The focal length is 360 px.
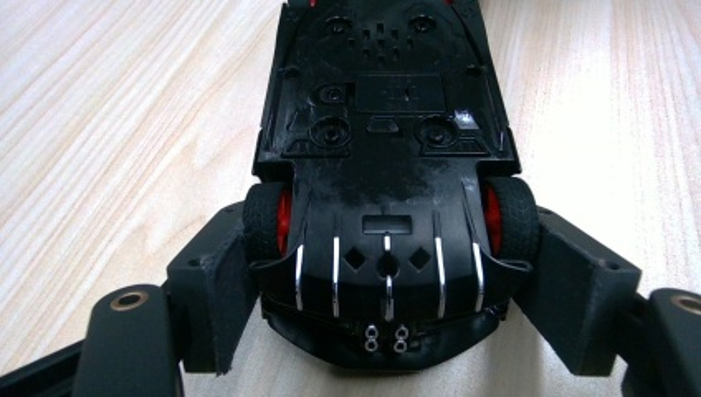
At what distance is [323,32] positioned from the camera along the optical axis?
0.10m

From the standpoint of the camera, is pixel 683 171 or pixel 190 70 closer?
pixel 683 171

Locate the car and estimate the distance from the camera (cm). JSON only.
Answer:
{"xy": [384, 124], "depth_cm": 8.5}

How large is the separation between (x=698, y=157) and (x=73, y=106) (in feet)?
0.83

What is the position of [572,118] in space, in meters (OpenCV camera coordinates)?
(0.079, -0.029, 0.127)

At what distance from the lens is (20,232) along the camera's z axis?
140 mm

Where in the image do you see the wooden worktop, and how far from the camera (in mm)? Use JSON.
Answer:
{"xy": [106, 124], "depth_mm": 162}

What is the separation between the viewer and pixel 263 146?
8.6 cm

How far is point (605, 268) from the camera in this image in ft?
0.20

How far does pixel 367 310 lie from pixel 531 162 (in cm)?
8.4

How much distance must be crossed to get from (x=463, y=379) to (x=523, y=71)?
114mm

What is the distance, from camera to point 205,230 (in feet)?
0.25

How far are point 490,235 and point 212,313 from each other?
0.06 metres

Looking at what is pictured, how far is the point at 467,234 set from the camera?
73mm

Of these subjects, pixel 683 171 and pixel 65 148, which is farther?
pixel 65 148

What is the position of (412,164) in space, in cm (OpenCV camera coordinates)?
(1.4, -0.8, 8.0)

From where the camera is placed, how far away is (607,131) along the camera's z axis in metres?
0.12

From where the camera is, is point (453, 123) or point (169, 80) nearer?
point (453, 123)

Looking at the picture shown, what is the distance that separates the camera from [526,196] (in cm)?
7.7
